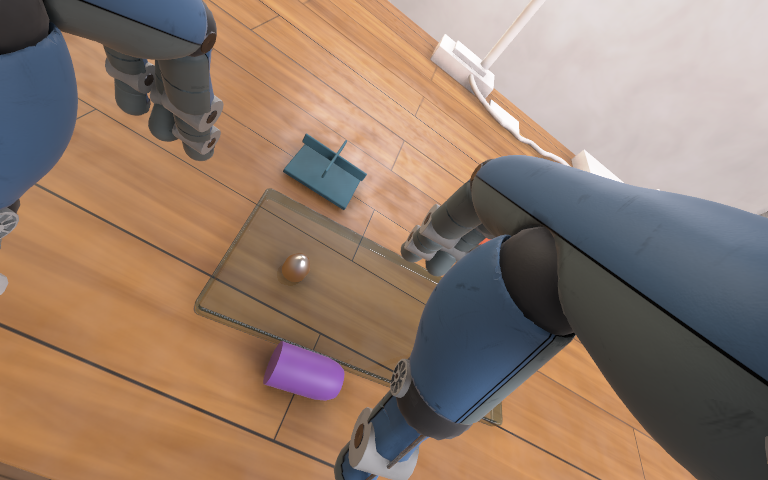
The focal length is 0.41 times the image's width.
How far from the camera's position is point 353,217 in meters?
0.531

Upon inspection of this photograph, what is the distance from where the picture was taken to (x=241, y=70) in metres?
0.572

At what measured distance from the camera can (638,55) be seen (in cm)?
174.7

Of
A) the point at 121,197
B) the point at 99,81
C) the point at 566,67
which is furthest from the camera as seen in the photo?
the point at 566,67

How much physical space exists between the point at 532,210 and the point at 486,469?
0.441 m

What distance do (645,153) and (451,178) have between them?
6.725 feet

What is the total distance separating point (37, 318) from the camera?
283mm

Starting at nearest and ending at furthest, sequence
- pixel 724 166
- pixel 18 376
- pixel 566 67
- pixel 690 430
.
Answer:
pixel 690 430 → pixel 18 376 → pixel 566 67 → pixel 724 166

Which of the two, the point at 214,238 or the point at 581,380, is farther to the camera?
the point at 581,380

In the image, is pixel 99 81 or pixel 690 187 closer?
pixel 99 81

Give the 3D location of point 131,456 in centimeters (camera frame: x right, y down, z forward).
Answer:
(-20.7, 17.8, 27.0)

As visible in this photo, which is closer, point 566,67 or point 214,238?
point 214,238

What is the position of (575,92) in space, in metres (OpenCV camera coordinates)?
(1.132, -0.872, 1.944)

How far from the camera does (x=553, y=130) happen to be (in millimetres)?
2128

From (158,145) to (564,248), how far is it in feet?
1.597

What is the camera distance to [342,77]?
727 millimetres

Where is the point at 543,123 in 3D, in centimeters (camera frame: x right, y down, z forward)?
(102.5, -74.9, 211.4)

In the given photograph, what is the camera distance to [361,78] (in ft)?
2.518

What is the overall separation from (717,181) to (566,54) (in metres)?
1.311

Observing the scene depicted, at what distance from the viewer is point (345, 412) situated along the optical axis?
0.373 metres

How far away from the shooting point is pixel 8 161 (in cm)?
10.4

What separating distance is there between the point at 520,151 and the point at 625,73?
1.349 metres

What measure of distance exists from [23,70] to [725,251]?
17.9cm
